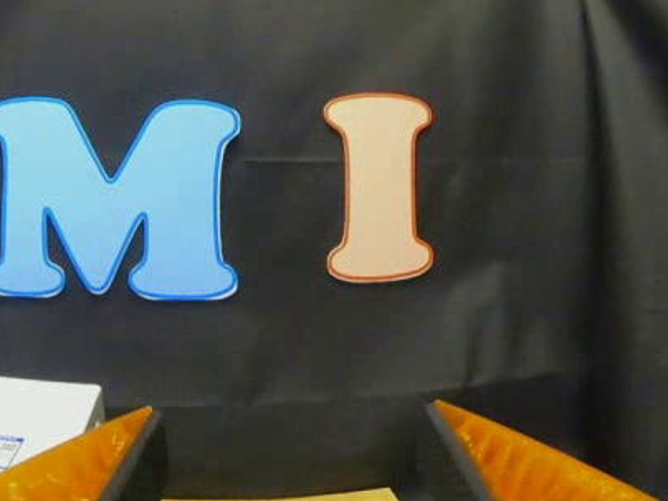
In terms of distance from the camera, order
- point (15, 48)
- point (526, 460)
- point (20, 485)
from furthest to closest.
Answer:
point (15, 48), point (526, 460), point (20, 485)

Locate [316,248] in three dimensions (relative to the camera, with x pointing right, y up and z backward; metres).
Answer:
(-0.023, 0.002, -0.691)

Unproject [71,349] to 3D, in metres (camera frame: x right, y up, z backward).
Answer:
(-0.336, -0.155, -0.615)

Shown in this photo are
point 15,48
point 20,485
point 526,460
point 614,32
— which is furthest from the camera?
point 614,32

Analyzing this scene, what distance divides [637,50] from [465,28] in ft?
0.907

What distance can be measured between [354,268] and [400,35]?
38.3 centimetres

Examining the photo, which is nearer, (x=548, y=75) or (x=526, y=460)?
(x=526, y=460)

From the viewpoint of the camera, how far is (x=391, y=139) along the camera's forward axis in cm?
70.2

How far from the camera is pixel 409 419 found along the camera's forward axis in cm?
74.1

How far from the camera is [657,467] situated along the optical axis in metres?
0.610

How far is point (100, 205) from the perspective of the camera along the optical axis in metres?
0.607

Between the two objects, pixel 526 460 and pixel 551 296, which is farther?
pixel 551 296

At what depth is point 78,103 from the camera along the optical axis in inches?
22.80

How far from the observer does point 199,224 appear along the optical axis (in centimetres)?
64.7

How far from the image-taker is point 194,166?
63.6 centimetres

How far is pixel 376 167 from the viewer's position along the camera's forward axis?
701mm

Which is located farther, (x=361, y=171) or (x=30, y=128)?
(x=361, y=171)

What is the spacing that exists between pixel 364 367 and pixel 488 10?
0.639 metres

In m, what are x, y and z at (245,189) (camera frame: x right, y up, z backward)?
(-0.112, 0.088, -0.657)

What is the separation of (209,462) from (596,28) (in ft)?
3.101

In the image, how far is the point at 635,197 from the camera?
0.670 meters

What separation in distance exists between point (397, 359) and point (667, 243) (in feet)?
1.392

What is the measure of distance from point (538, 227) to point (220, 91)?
508 mm
